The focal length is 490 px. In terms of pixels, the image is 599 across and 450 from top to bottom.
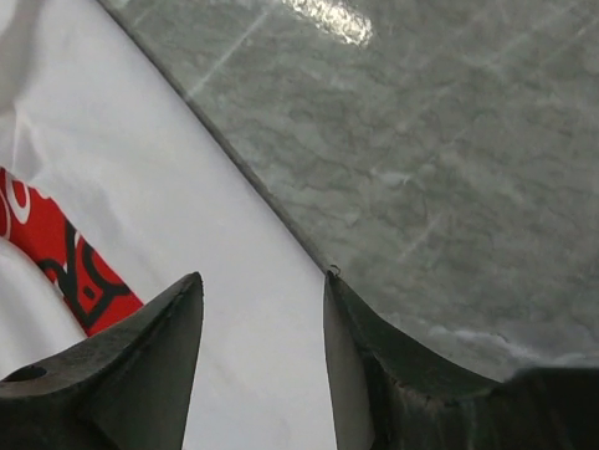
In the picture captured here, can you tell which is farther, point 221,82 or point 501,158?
point 221,82

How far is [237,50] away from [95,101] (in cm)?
8.5

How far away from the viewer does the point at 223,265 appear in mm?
250

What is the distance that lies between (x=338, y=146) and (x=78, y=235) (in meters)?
0.158

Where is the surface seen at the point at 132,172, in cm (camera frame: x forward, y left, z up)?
(25.3, 8.8, 2.8)

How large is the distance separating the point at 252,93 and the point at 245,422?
0.571 ft

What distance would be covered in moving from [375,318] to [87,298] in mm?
226

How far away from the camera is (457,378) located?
2.89 inches

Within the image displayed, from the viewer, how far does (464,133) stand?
0.204 m

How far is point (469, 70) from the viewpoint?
199mm

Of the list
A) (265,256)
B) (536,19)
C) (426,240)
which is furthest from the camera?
(265,256)

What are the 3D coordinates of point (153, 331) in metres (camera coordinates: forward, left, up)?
(0.096, 0.029, -0.021)

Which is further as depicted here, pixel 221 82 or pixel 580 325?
pixel 221 82

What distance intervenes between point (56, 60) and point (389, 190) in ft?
0.614

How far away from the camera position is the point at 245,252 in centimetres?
24.5

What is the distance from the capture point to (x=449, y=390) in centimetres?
6.5

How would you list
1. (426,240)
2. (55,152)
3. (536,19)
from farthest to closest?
1. (55,152)
2. (426,240)
3. (536,19)

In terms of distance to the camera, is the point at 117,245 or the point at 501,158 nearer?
the point at 501,158

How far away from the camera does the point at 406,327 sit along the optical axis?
229 mm

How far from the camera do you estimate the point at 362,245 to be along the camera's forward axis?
0.227 metres

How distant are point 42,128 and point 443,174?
0.211 meters

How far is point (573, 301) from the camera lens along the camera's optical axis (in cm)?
20.6

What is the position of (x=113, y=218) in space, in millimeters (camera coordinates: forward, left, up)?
(262, 101, 4)
